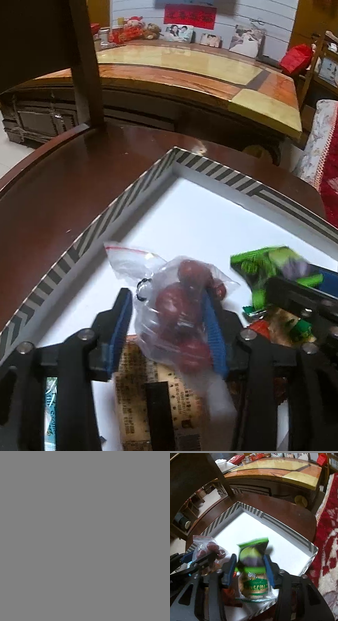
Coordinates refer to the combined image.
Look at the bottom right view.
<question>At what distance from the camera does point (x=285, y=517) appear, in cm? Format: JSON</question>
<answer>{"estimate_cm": 17.9}</answer>
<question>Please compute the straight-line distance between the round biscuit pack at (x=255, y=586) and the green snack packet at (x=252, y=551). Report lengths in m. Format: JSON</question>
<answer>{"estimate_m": 0.054}</answer>
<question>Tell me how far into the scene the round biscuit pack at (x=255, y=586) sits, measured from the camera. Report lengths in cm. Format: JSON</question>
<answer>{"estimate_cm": 10.2}</answer>
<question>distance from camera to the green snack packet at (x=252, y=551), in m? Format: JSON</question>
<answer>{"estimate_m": 0.117}</answer>
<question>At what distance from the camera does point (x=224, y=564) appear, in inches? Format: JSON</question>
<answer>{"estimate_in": 3.6}</answer>
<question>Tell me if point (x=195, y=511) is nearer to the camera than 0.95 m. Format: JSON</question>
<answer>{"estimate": false}</answer>
